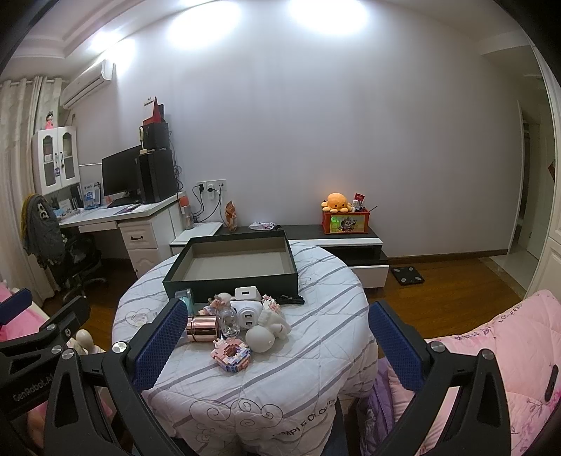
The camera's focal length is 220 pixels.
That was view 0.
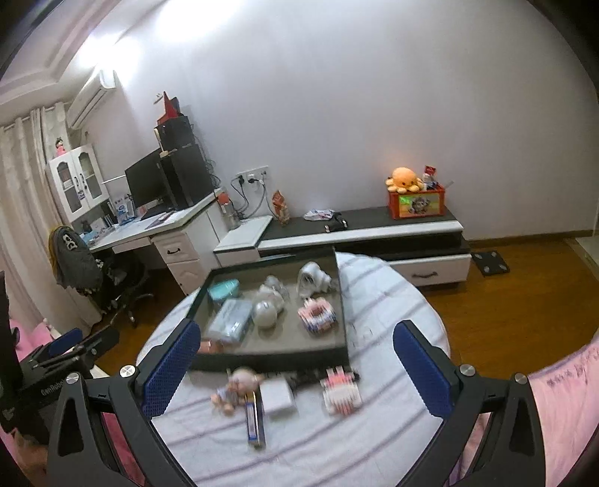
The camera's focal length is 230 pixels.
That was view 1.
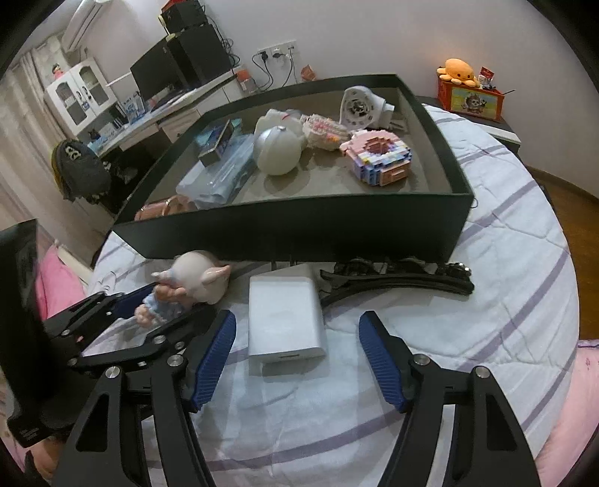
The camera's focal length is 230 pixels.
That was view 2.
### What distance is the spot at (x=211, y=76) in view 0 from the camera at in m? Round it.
1.28

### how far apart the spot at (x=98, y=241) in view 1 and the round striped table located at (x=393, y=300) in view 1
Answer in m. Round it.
2.48

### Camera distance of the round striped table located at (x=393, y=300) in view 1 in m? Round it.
0.37

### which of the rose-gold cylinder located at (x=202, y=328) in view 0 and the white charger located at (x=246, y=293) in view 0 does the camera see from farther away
white charger

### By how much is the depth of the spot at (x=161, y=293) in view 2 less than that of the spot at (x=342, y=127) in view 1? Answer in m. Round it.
1.08

